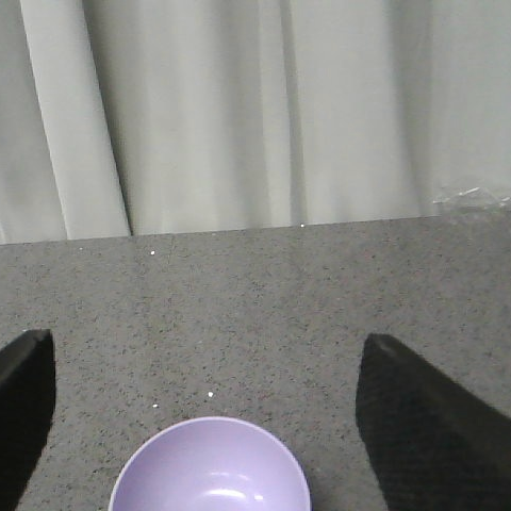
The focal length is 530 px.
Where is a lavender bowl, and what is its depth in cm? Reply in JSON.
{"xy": [208, 463], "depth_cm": 41.0}
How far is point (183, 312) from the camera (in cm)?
61.7
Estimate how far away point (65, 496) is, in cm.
43.0
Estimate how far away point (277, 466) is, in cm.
38.6
